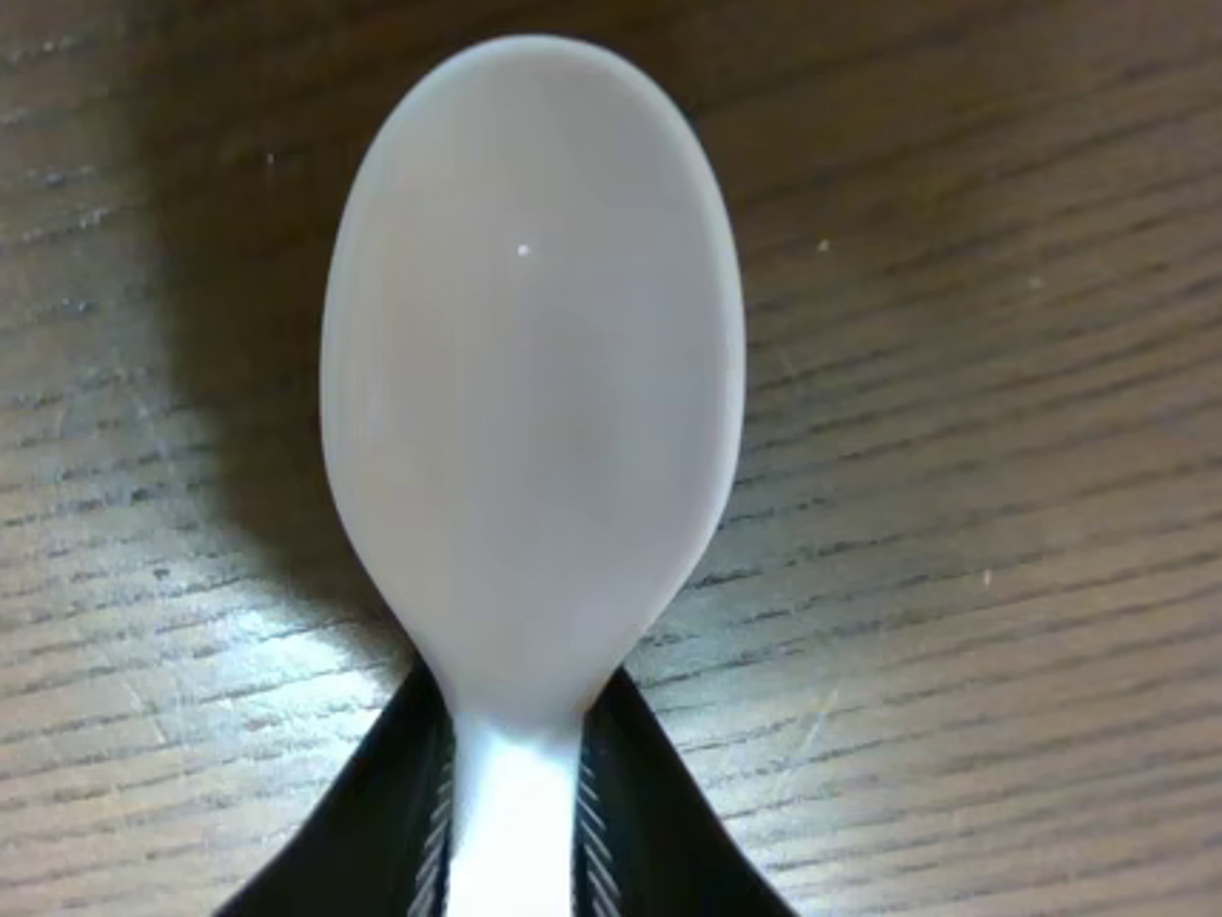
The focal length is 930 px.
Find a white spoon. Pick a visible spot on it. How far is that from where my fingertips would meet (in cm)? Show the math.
Where the fingertips would meet: pixel (508, 740), depth ≈ 9.5 cm
White spoon: pixel (534, 328), depth ≈ 7.5 cm
Ahead = object depth − fingertip depth = 7.5 − 9.5 = -2.0 cm
Right of the fingertips ≈ 0.2 cm
Down from the fingertips ≈ -4.1 cm
Total distance = √(ahead² + right² + down²) = √((-2.0)² + 0.2² + (-4.1)²) = 4.6 cm
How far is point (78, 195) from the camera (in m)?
0.074
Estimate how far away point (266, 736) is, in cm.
9.9
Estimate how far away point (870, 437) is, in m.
0.083
